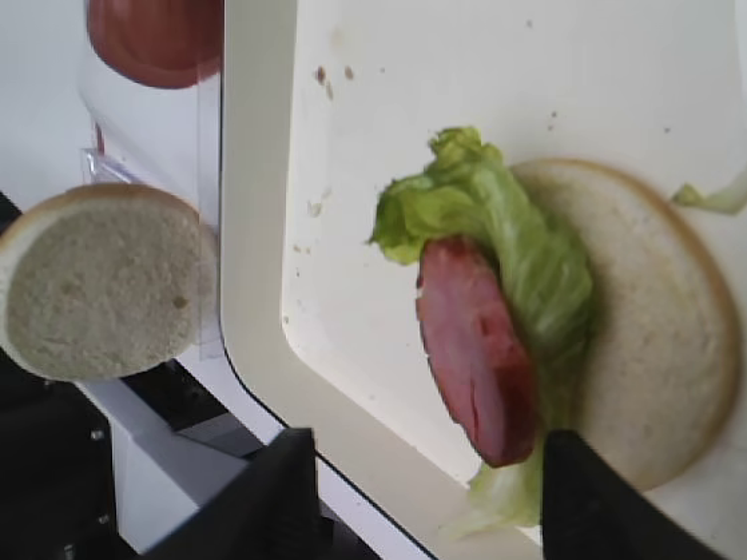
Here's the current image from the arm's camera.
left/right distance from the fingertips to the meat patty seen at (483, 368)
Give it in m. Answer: Right 0.012m.
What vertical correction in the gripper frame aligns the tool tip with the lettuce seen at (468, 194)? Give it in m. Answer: Up 0.042m.
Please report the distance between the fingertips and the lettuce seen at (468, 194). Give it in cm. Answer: About 6.6cm.
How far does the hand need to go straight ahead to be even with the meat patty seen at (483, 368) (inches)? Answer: About 1.3in.
